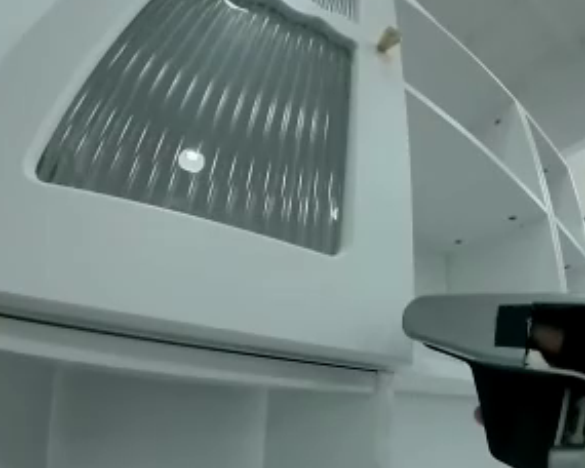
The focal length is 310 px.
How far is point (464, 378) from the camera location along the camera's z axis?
245 mm

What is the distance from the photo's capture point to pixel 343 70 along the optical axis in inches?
11.21

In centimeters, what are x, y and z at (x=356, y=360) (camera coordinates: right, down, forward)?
(3.8, 7.5, 17.4)

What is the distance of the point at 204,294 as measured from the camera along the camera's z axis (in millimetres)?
146

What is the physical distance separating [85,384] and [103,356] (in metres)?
0.228

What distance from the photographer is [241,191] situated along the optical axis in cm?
18.8

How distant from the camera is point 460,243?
604mm

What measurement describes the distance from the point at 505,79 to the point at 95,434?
17.552ft

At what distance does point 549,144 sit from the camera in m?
0.670

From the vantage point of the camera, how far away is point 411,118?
0.388m

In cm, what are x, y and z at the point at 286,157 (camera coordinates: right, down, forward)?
(-0.4, -5.1, 21.3)

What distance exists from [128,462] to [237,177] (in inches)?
12.40

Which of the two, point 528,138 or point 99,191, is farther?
point 528,138

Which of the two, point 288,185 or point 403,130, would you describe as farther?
point 403,130

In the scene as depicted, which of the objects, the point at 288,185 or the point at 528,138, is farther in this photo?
the point at 528,138

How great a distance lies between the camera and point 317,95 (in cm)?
25.4

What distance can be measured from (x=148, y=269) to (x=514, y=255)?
1.947 feet

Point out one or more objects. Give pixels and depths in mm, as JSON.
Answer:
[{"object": "door", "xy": [193, 128], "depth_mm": 194}]
